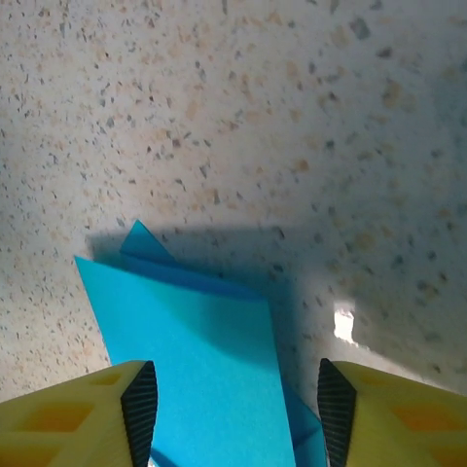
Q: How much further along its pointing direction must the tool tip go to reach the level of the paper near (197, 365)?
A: Around 2 cm forward.
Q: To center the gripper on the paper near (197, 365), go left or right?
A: Hmm, left.
